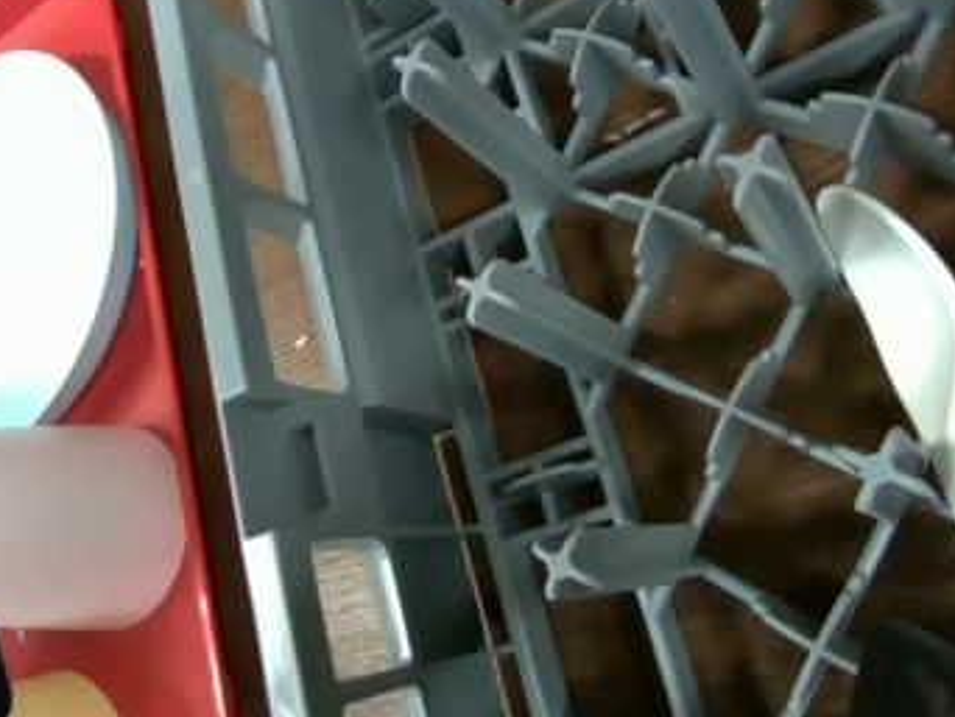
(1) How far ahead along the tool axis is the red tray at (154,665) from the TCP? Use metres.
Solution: 0.166 m
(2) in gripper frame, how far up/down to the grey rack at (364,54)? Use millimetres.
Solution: up: 29 mm
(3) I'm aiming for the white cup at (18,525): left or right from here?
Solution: left
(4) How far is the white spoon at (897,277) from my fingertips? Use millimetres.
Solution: 134 mm
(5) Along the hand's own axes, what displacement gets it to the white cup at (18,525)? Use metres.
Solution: left: 0.123 m, then down: 0.097 m, then forward: 0.150 m
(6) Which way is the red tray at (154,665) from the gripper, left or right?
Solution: left
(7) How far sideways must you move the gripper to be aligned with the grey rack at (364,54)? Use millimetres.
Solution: left: 21 mm
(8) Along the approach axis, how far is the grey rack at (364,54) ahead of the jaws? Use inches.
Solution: 9.4 in
